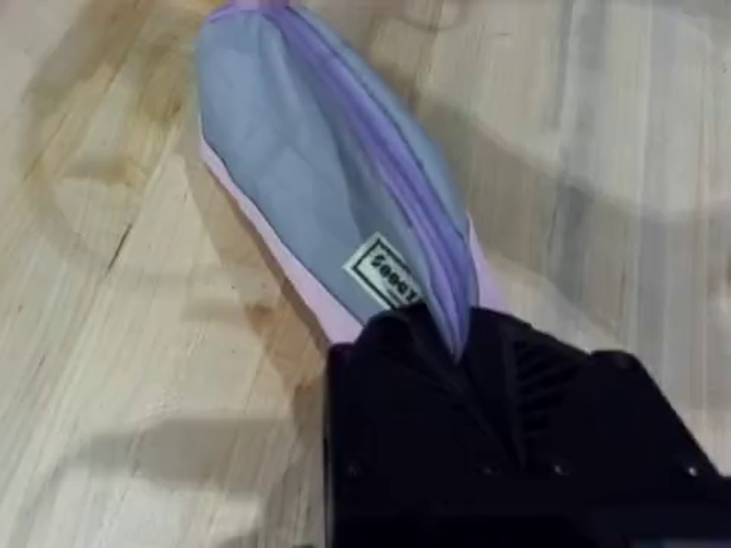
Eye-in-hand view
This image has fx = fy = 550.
**Question:** Say which is more distant from the camera: pixel (x=40, y=498) or pixel (x=728, y=253).
**Answer:** pixel (x=728, y=253)

**Question:** Depth comparison between pixel (x=134, y=253) and pixel (x=188, y=55): which is farther?
**Answer:** pixel (x=188, y=55)

**Question:** Estimate the real-world distance between pixel (x=271, y=297) and pixel (x=90, y=408). Measure in centimeters.
**Answer:** ~10.4 centimetres

**Question:** Need depth of pixel (x=710, y=407) from the camera. Measure in centimeters.
**Answer:** ~31.0 centimetres

**Question:** How far into the scene is pixel (x=90, y=408), counting from the camera, in centimeters?
**Answer:** ~25.6 centimetres

**Question:** How far does pixel (x=271, y=297) lie from the point of view of this shot, in centimeters?
**Answer:** ~29.2 centimetres

